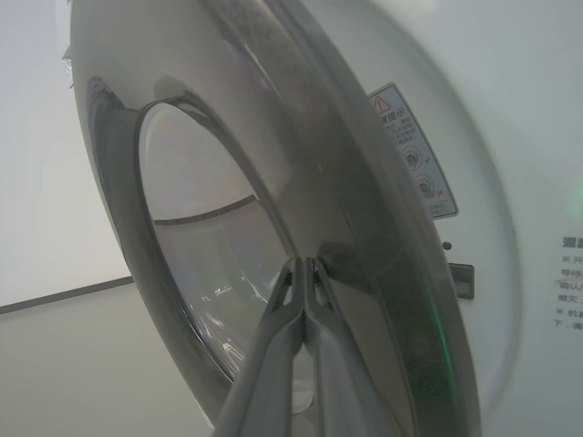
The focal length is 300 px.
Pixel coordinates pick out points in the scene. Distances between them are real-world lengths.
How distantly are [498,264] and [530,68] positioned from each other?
97 mm

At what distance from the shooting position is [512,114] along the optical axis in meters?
0.13

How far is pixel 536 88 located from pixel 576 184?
0.137ft

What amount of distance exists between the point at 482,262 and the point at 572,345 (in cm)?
5.7

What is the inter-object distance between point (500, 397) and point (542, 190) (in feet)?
0.45

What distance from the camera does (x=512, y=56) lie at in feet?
0.39

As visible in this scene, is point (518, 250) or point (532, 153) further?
point (518, 250)

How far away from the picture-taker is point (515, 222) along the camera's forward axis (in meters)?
0.15

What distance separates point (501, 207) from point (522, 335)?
7.7cm

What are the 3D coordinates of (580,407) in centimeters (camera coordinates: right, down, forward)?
(15.0, 9.7, 13.8)

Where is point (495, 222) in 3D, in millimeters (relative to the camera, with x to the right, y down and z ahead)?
(108, 2, 156)

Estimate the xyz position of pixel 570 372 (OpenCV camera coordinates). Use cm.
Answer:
(14.2, 7.8, 13.8)

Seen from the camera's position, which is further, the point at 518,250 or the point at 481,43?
the point at 518,250

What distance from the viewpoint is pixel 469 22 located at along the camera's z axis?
0.13 meters

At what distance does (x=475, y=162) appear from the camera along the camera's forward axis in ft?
0.50

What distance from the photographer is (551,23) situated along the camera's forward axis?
10.7 cm

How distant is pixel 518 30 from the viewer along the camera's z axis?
114 millimetres

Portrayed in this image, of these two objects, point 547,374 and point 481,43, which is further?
point 547,374

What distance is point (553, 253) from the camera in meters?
0.13

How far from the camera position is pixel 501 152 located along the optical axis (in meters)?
0.14
